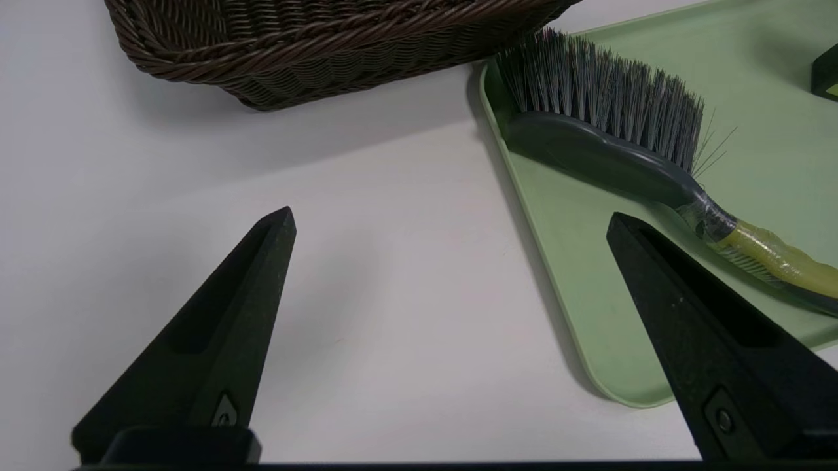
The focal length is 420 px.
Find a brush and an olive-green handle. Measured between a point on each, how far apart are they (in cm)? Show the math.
Brush: at (606, 120), depth ≈ 26.9 cm
Olive-green handle: at (751, 247), depth ≈ 26.4 cm
Gap across the image ≈ 12.2 cm
Depth gap = 26.9 - 26.4 = 0.5 cm
Distance = √(gap across the image² + depth gap²) = √(12.2² + 0.5²) = 12.2 cm
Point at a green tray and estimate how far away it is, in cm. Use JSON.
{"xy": [740, 46], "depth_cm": 34.1}
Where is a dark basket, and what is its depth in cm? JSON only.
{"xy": [289, 53], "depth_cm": 21.8}
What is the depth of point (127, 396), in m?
0.065
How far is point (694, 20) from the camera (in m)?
0.347
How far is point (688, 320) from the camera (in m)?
0.085
